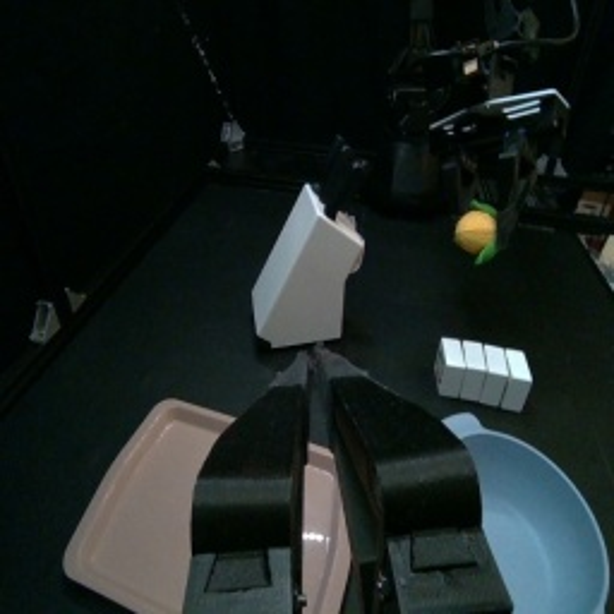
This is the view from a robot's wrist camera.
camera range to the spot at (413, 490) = 0.060 m.
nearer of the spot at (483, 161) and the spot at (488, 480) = The spot at (488, 480).
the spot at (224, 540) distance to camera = 0.060 m.
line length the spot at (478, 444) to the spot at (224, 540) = 0.353 m.
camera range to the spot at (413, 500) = 0.060 m.
